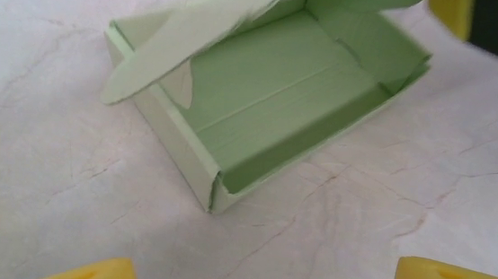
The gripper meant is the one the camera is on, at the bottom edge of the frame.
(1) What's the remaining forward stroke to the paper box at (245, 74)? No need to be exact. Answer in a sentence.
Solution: Only counting the approach direction, the paper box at (245, 74) is forward of the fingertip plane by 16 cm.
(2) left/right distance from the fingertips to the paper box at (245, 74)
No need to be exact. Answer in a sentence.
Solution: The TCP must translate sideways to align with the paper box at (245, 74), by 1 cm to the left.
